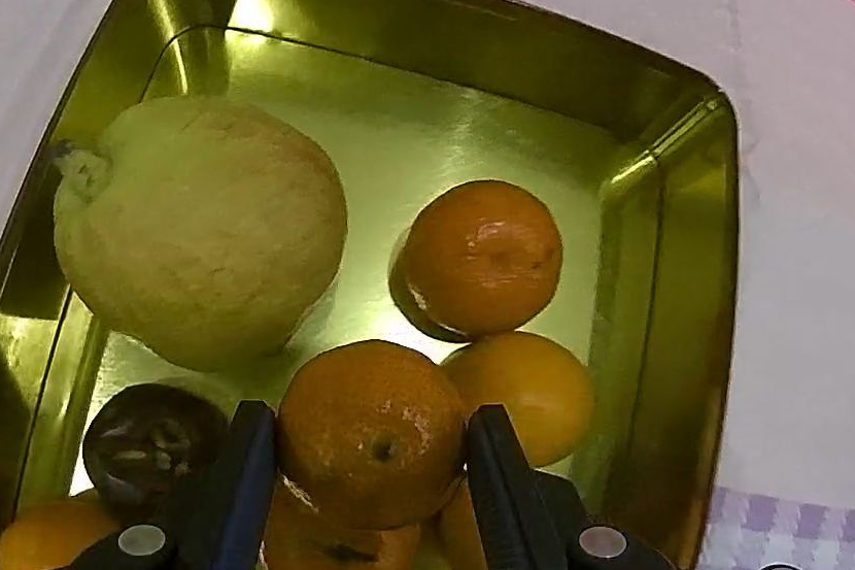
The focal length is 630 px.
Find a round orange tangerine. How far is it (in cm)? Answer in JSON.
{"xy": [372, 435], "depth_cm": 10.8}
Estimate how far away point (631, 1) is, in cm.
22.7
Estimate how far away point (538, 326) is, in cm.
19.0
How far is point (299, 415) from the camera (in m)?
0.113
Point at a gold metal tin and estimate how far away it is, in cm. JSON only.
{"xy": [676, 219], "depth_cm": 18.8}
